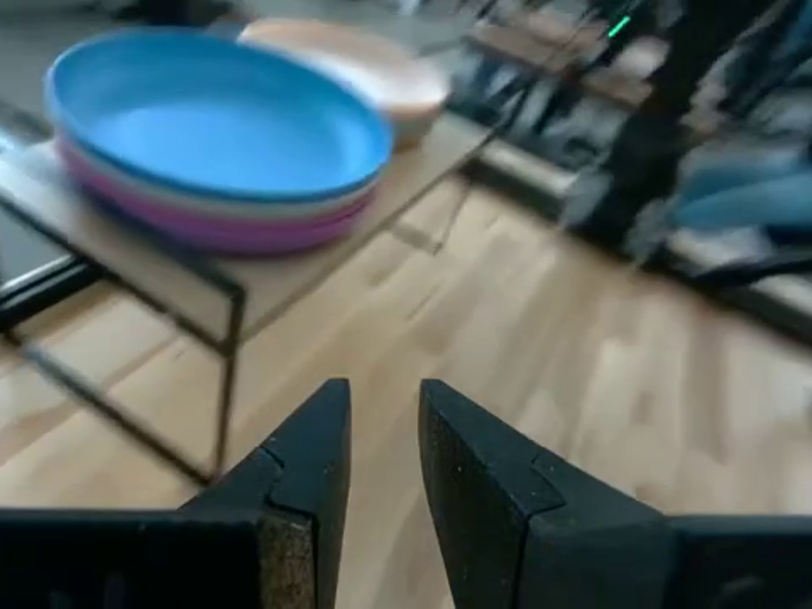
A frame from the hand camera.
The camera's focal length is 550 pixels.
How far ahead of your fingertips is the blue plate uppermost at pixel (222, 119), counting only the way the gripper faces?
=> around 28.8cm
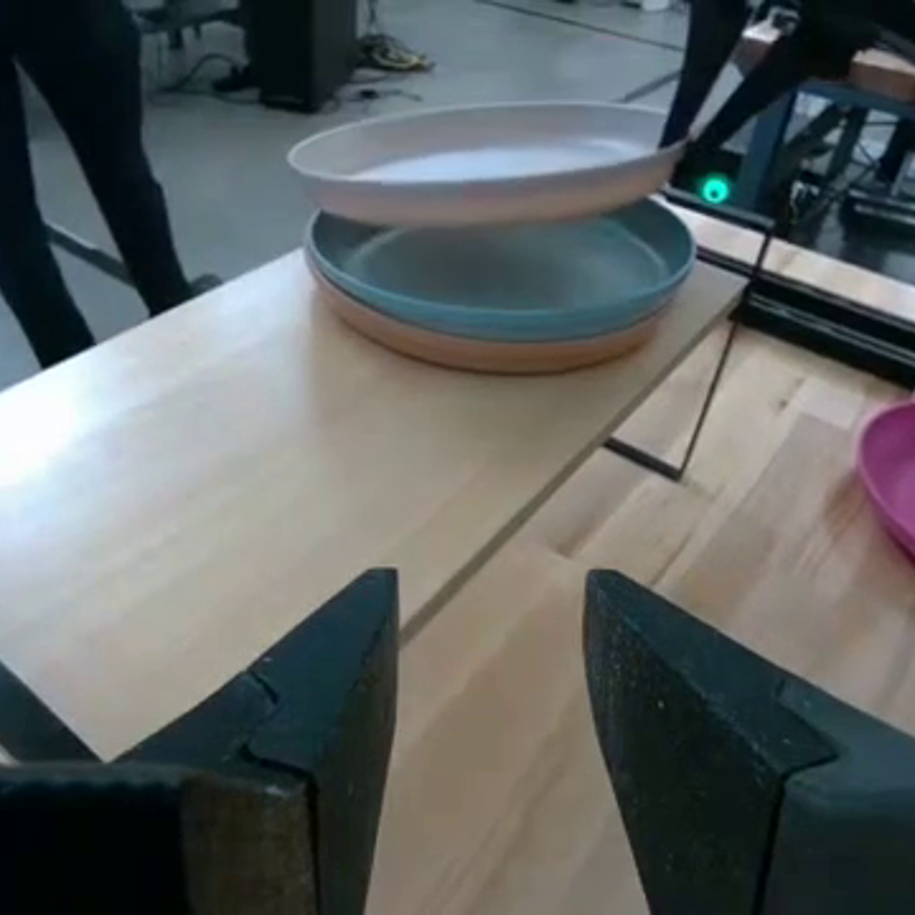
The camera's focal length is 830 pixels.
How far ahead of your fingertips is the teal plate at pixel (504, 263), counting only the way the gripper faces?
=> around 32.0cm
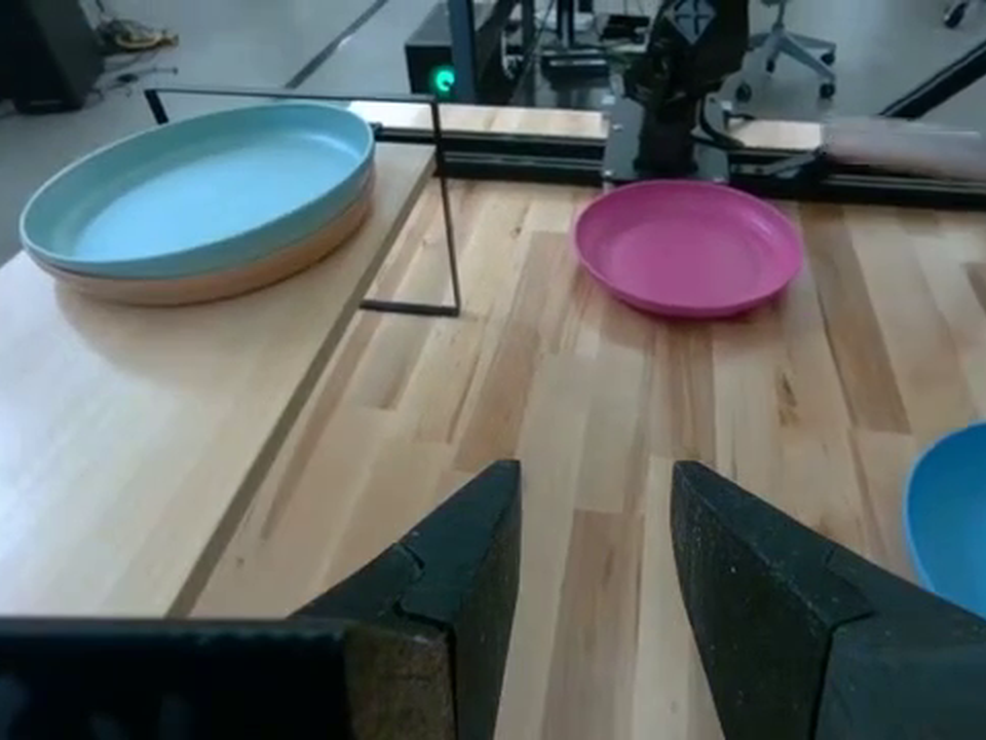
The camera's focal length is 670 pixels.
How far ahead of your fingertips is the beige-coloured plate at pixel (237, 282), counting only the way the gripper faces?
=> around 22.2cm
